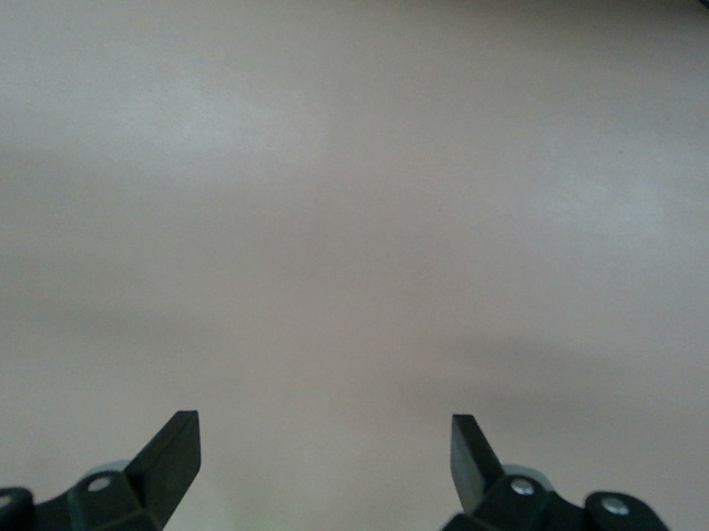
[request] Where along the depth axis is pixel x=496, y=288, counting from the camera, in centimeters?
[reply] 58.0 cm
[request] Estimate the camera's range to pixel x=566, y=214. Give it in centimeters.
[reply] 56.3 cm
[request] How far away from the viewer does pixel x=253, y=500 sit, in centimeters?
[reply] 63.7 cm
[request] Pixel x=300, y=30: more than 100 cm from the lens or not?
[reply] no
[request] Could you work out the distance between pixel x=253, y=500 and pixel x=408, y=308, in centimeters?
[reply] 37.4 cm
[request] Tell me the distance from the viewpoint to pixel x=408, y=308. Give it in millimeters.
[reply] 588 mm
